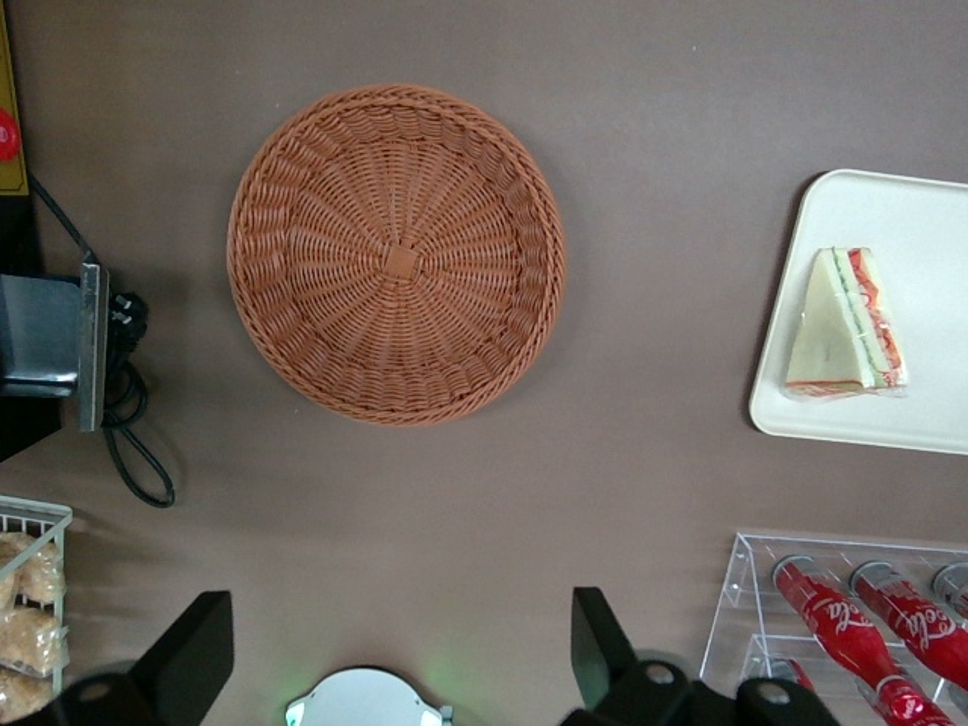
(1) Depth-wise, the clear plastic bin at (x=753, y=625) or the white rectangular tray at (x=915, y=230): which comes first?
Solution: The white rectangular tray is nearer the lens.
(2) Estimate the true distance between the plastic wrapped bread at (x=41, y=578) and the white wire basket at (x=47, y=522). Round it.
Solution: 6 cm or so.
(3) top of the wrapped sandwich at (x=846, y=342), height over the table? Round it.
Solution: Its top is 11 cm up.
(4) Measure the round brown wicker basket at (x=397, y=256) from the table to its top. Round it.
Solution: I'd say 6 cm.
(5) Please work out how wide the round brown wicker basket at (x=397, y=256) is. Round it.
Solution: Around 29 cm, I'd say.
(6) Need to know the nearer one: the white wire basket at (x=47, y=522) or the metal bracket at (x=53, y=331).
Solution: It looks like the metal bracket is nearer.
